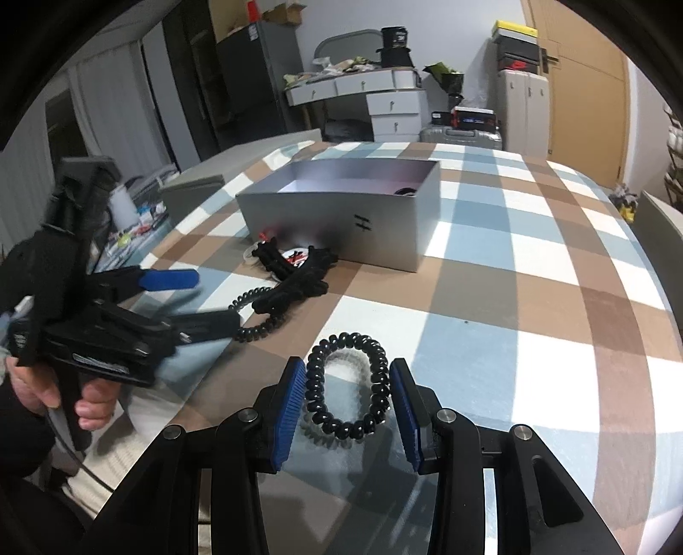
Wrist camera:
From the viewpoint, point [446, 153] is farther than point [513, 360] by approximately 31.2 cm.
When point [550, 229] and point [150, 154] are compared by distance to the camera, the closer is point [550, 229].
The z-distance from the camera to point [213, 114] is 186.5 cm.
The camera is separated from point [503, 393] by 12.1 cm.
The camera sees point [250, 403] at a depth of 14.4 cm.
Point [250, 403] and point [550, 229] are 32.3 cm apart.
